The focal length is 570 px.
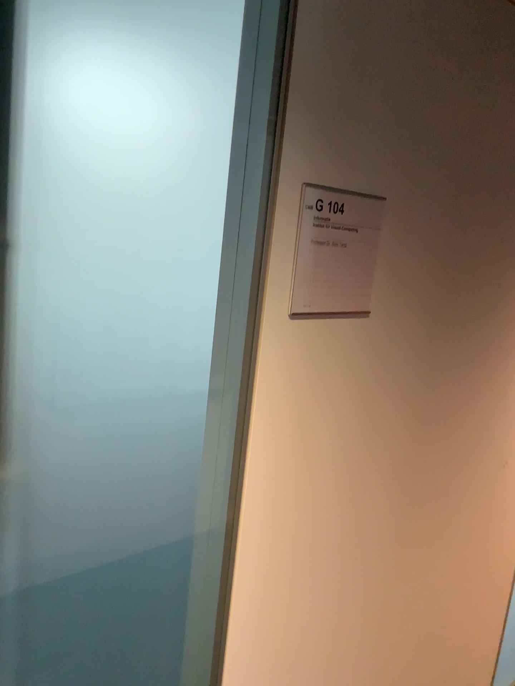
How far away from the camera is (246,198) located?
2.94ft

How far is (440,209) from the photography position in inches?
46.9

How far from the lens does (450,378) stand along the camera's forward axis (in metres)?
1.36

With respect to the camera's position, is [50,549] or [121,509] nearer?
[50,549]

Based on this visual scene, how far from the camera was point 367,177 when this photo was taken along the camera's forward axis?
1015mm

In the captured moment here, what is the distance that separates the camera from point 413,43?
1.03 metres

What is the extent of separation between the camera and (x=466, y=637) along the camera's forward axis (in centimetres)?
171

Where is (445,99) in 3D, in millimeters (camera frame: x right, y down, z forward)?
(373, -467, 1126)

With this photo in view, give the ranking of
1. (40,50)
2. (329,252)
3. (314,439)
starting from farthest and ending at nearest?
1. (314,439)
2. (329,252)
3. (40,50)

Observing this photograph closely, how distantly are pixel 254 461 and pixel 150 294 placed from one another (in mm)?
332

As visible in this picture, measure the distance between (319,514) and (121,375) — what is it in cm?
50

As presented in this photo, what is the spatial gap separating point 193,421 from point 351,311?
1.15ft

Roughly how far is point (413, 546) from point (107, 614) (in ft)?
2.57

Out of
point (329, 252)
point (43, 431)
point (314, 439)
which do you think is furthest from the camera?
point (314, 439)

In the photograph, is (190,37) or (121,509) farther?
(121,509)

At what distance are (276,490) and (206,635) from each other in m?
0.29

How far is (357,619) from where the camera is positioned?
129 cm

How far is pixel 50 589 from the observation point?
0.87m

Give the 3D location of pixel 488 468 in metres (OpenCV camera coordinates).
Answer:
(0.65, 0.37, 1.59)

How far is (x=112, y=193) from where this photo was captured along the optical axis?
82cm

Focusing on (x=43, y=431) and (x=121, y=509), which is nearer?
(x=43, y=431)

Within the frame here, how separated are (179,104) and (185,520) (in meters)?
0.70

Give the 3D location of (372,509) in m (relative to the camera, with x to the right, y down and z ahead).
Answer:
(0.25, 0.38, 1.25)
